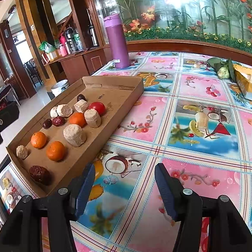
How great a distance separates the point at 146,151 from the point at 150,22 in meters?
1.324

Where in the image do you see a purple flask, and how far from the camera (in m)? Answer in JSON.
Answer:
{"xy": [117, 41], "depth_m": 0.407}

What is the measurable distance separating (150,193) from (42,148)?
0.724ft

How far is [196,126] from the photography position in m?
0.206

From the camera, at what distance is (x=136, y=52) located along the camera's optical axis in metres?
0.579

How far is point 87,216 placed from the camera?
131 mm

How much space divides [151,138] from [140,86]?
0.439 ft

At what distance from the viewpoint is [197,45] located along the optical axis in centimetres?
90.8

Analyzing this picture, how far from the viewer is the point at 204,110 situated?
0.751 ft

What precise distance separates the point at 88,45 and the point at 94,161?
5.336 feet

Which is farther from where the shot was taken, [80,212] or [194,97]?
[194,97]

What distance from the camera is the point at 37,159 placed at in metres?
0.211

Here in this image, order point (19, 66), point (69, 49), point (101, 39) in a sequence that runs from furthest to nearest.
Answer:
point (19, 66) → point (69, 49) → point (101, 39)

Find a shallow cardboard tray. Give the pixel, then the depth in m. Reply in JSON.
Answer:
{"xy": [137, 87], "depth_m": 0.268}

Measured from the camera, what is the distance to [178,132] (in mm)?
203

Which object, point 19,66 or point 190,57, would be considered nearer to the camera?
point 190,57

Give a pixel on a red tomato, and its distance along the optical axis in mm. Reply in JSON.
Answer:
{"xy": [97, 107], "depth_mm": 251}

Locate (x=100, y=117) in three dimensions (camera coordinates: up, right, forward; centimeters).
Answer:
(1.5, -4.7, 24.2)

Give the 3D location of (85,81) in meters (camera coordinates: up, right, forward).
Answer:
(0.139, -0.124, 0.379)

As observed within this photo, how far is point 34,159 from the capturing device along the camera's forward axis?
0.690 feet
